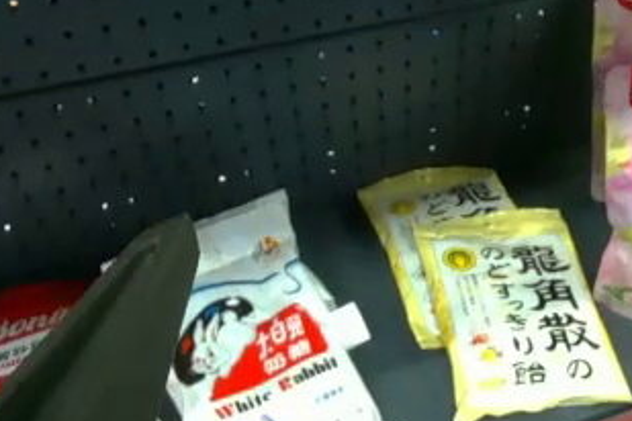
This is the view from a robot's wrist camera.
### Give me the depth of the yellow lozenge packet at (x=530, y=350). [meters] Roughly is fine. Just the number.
0.48

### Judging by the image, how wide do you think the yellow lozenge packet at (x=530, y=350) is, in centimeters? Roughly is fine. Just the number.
12

